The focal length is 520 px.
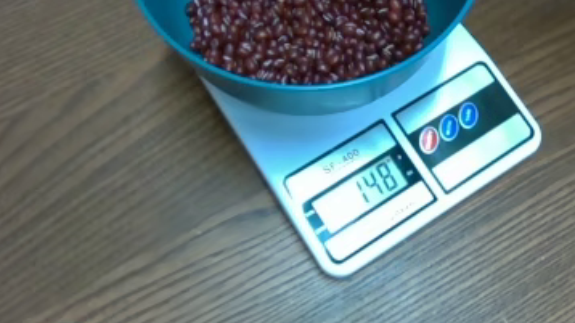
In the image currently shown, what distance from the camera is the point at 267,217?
302 millimetres

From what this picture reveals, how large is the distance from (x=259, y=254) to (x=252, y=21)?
5.02 inches

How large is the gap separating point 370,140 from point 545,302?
13.2 centimetres

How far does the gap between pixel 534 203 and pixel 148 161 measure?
229mm

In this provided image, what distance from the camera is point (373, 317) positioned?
0.277 m

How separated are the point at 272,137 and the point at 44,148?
14.0cm

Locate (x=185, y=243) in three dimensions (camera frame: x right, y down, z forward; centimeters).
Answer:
(-5.6, 4.6, 30.0)

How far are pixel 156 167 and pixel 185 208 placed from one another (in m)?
0.031

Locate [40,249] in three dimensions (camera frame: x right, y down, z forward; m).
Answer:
(-0.136, 0.050, 0.306)

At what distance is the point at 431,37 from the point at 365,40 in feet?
0.114

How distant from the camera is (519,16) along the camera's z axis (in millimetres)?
339

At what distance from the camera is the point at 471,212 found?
0.962ft

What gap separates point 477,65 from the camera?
0.995ft

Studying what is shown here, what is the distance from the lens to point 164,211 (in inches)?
12.15

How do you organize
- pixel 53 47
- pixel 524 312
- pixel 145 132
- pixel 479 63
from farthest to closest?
pixel 53 47
pixel 145 132
pixel 479 63
pixel 524 312

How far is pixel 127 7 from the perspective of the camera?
0.363 m

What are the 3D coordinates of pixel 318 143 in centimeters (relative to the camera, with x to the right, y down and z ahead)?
(1.8, -1.0, 29.3)

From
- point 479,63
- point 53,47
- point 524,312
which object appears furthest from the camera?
point 53,47

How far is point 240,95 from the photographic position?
0.243m

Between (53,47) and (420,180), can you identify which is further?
(53,47)

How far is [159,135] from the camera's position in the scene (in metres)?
0.326

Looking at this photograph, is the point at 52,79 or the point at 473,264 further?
the point at 52,79

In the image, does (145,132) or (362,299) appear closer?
(362,299)
